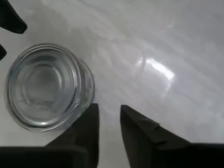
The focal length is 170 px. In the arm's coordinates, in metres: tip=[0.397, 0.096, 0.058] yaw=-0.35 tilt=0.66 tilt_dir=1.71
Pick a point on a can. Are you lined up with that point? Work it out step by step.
Can: pixel (47, 86)
Where the gripper would land, going straight down: (125, 113)
Gap right in the image ≈ -0.059 m
Gap up in the image ≈ 0.022 m
Image right, in the arm's axes = (cos(yaw), sin(yaw)) = (cos(-0.35), sin(-0.35)) = (0.939, -0.343)
Image up, in the arm's axes = (-sin(yaw), cos(yaw)) = (0.343, 0.939)
Move = gap right × image right + gap up × image up = -0.059 × (0.939, -0.343) + 0.022 × (0.343, 0.939) = (-0.048, 0.041) m
New position = tip + move = (0.397, 0.096) + (-0.048, 0.041) = (0.349, 0.137) m
Length of the move = √((-0.048)² + 0.041²) = 0.063 m
Lined up (within 0.02 m)? 0.063 ≥ 0.02, so no
